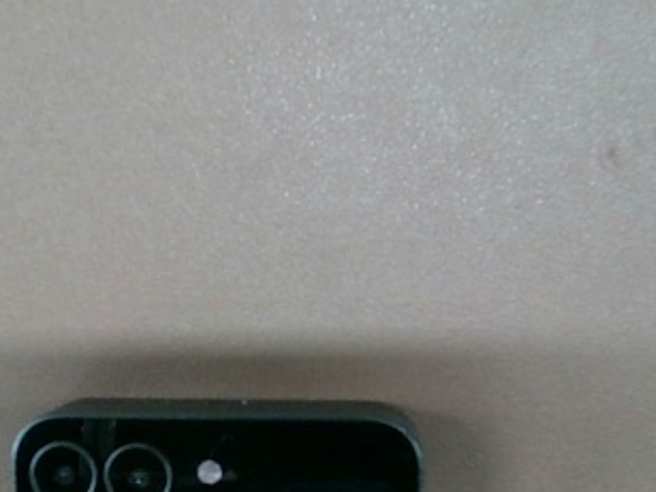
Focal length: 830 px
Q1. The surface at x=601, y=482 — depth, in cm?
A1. 14.8 cm

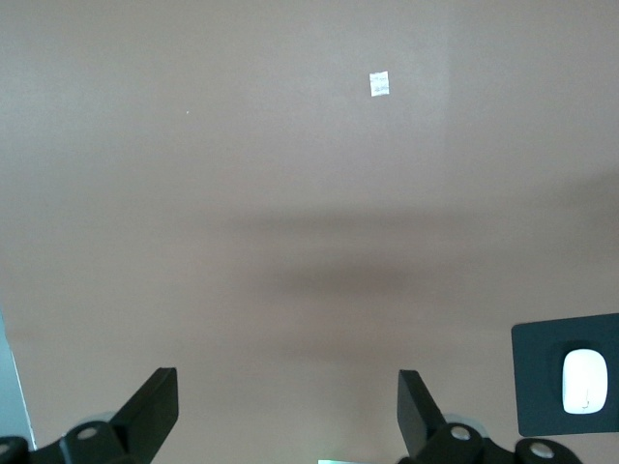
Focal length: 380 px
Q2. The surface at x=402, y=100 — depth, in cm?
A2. 51.0 cm

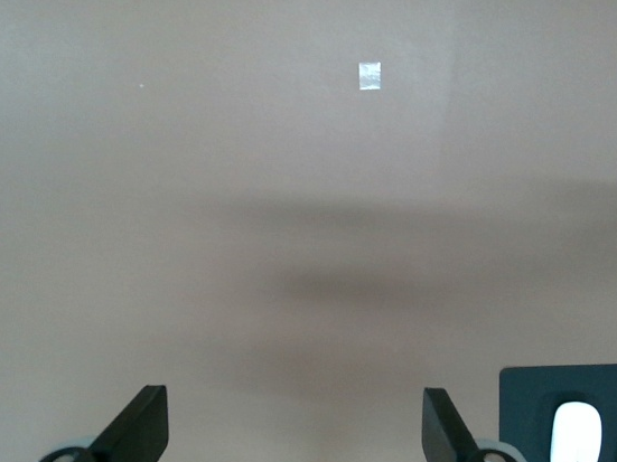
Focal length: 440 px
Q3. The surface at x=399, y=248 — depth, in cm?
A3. 54.5 cm

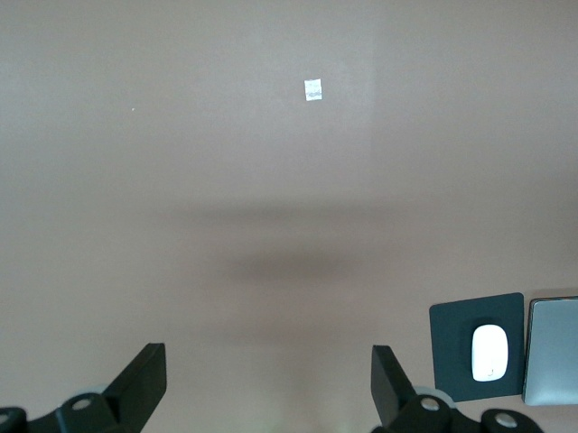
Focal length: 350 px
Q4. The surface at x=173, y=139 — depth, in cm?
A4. 54.9 cm

